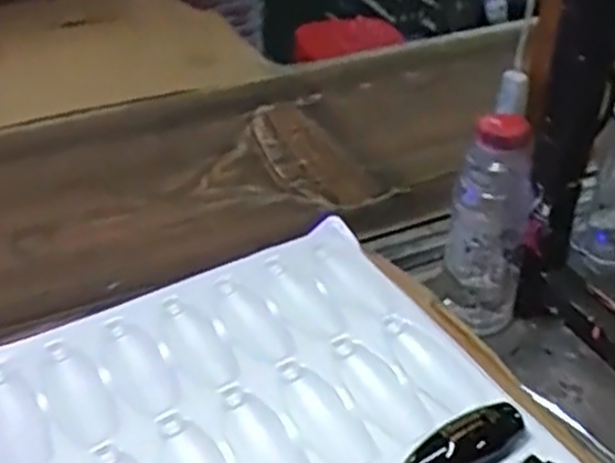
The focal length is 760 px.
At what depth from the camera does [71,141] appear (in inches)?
40.75

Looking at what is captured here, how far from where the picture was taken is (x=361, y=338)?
0.64m

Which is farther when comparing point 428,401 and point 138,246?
point 138,246

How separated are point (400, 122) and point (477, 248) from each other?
0.57m

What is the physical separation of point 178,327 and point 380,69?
0.68 m

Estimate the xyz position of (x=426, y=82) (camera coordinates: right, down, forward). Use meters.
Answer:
(0.187, -0.233, 1.189)

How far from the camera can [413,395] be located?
0.59 meters

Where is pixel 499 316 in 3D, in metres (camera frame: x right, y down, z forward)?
(0.174, 0.077, 0.686)

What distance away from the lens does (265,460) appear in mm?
547

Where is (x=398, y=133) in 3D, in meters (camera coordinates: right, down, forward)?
(0.139, -0.151, 1.168)

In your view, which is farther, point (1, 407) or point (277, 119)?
point (277, 119)

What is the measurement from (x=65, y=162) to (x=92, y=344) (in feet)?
1.51

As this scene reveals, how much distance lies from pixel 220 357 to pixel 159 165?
54.5 centimetres

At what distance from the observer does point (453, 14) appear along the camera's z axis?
173.2 cm

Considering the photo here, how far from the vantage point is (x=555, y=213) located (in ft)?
2.09

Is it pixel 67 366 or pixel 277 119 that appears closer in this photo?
pixel 67 366

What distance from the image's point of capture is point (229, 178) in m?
0.99

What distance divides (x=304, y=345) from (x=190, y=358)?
0.307 feet

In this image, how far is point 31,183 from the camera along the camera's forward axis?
100.4 centimetres

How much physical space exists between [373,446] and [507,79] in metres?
0.30

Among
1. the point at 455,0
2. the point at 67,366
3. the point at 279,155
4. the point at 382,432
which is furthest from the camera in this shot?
the point at 455,0

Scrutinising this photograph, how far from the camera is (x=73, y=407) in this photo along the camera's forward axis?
0.59m

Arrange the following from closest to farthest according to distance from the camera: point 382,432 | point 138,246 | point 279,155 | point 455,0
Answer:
point 382,432 → point 138,246 → point 279,155 → point 455,0
